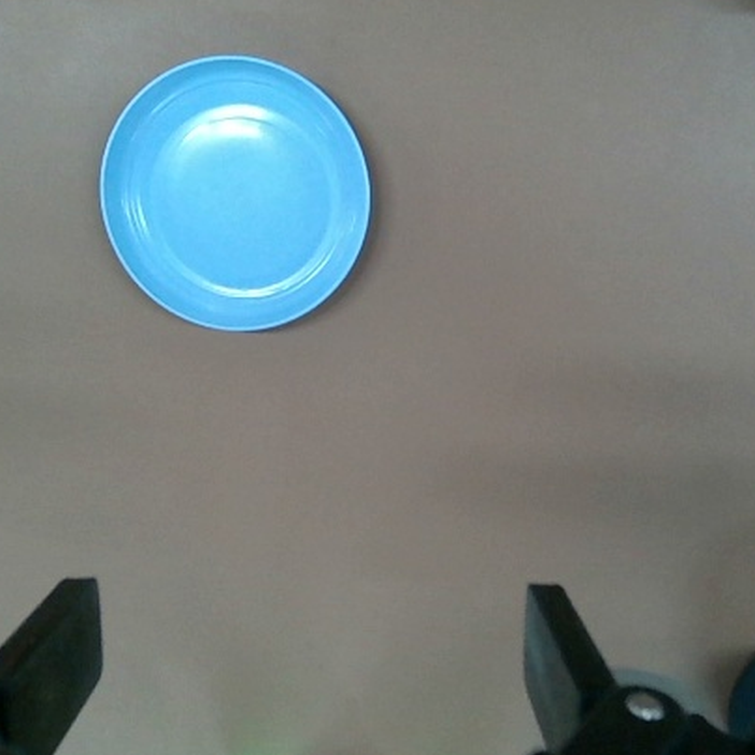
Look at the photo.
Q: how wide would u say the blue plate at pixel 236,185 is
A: It's about 198 mm across.
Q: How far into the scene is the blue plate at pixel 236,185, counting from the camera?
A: The depth is 544 mm.
